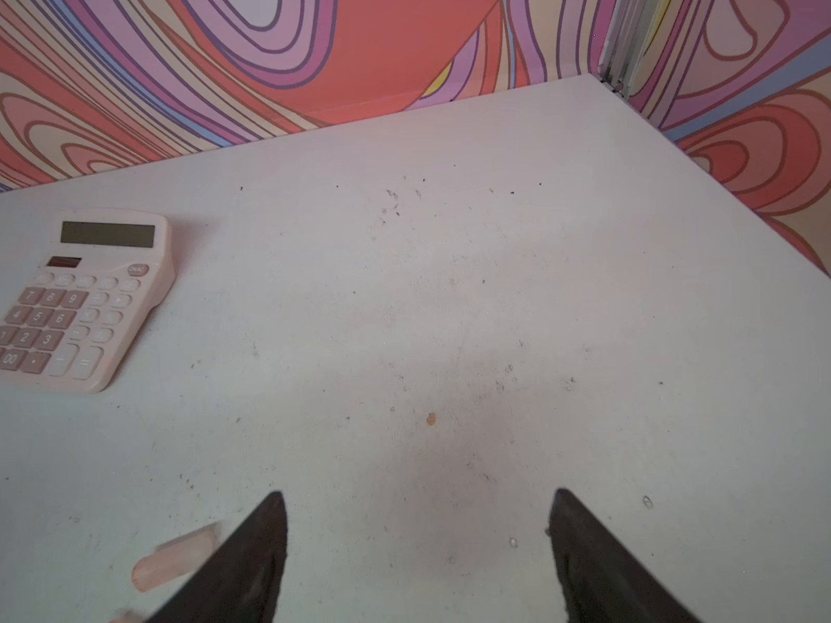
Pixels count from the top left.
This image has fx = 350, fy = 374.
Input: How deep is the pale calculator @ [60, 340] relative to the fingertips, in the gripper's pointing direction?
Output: ~17.1 centimeters
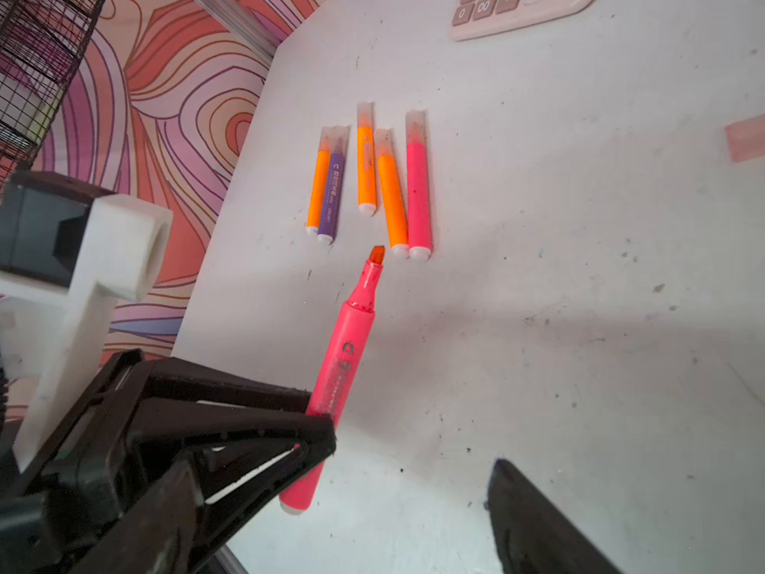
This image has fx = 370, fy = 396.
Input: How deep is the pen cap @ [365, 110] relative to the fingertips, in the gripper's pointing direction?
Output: ~35.3 centimeters
